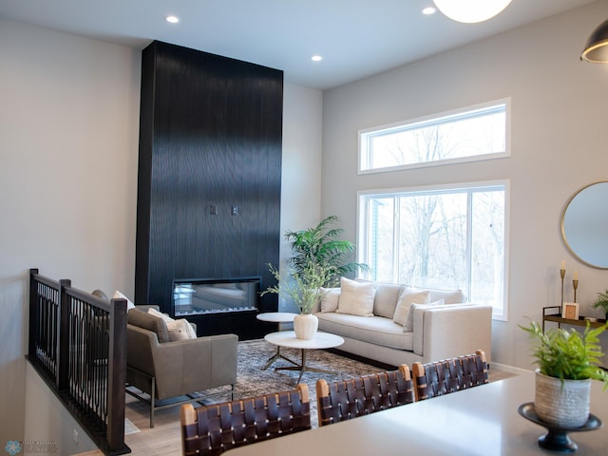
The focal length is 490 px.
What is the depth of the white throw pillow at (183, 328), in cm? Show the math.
Edges: (167, 329), (195, 329)
Actual span ~ 21.6 cm
Span in the image = 195 - 167 = 28 px
Distance = focal length * actual span / span in the image = 490 * 21.6 / 28 = 378.0 cm
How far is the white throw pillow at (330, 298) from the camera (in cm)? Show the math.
Edges: (330, 288), (330, 312)
Actual span ~ 31.2 cm
Span in the image = 312 - 288 = 24 px
Distance = focal length * actual span / span in the image = 490 * 31.2 / 24 = 637.0 cm
